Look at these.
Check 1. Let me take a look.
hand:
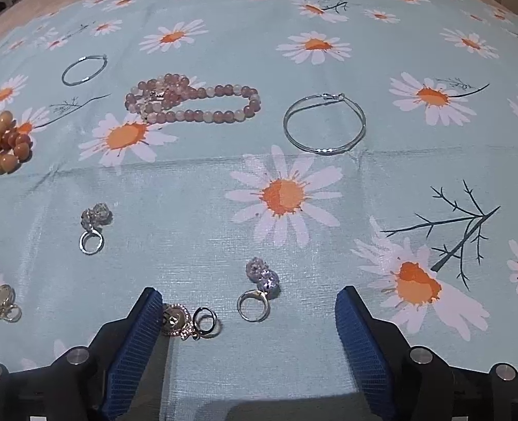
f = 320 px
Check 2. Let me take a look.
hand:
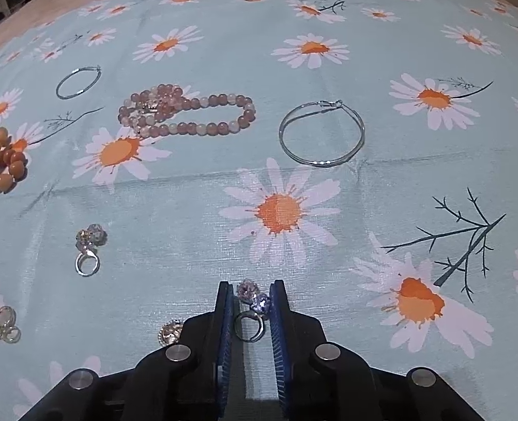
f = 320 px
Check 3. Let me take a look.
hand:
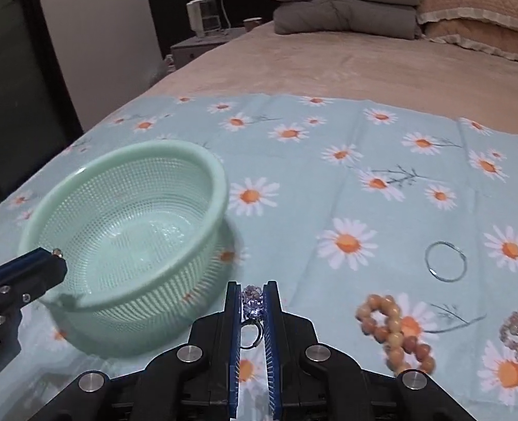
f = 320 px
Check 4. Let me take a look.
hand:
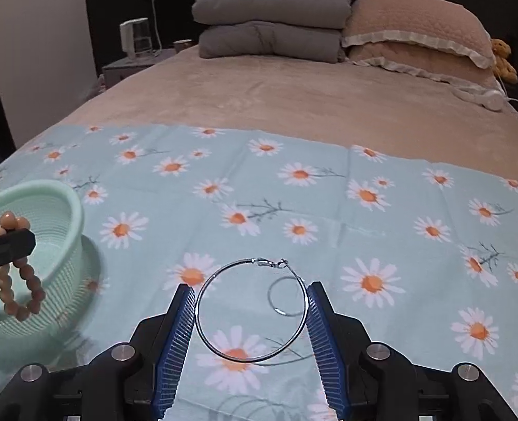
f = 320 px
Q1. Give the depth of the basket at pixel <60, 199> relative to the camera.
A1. 0.320 metres

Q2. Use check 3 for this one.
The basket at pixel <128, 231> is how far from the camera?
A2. 0.343 metres

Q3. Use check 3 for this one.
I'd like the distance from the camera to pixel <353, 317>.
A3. 0.236 metres

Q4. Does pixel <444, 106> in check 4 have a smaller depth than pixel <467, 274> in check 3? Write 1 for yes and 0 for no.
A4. 0

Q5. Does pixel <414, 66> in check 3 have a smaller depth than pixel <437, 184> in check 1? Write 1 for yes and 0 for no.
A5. 0

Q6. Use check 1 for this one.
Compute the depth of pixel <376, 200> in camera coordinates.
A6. 0.144 metres

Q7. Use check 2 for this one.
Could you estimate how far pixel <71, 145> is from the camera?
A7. 0.184 metres

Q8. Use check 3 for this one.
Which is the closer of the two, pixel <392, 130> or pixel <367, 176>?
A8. pixel <367, 176>

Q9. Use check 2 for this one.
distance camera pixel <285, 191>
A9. 0.149 metres

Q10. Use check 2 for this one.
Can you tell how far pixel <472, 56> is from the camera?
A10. 0.216 metres

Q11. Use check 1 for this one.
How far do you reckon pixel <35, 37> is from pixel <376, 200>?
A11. 0.506 metres

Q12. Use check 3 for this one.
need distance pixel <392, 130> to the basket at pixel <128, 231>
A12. 0.396 metres

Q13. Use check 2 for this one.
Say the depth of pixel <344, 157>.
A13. 0.157 metres

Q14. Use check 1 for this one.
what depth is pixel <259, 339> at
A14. 0.111 metres

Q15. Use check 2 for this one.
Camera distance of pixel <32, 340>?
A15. 0.112 metres

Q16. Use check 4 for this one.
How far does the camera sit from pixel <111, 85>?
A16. 1.544 metres

